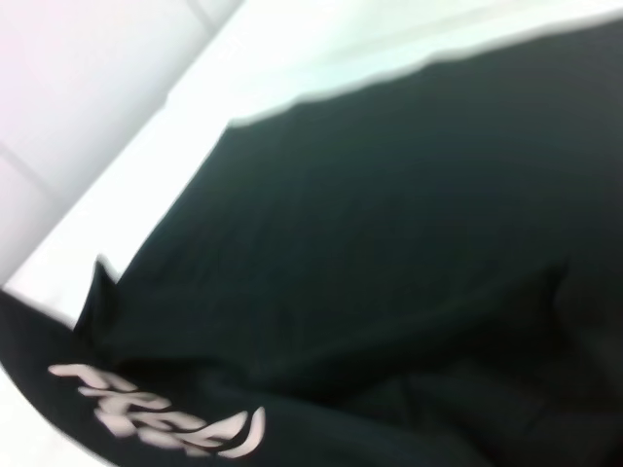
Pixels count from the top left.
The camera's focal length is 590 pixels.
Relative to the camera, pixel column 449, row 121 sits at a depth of 44.5 centimetres.
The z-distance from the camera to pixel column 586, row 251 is 29.8 centimetres.
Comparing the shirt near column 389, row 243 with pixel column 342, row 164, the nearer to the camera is the shirt near column 389, row 243.
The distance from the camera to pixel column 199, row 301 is 48.5 centimetres.
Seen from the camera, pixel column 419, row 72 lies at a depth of 52.4 centimetres.
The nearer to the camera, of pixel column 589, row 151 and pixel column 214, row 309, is pixel column 589, row 151.
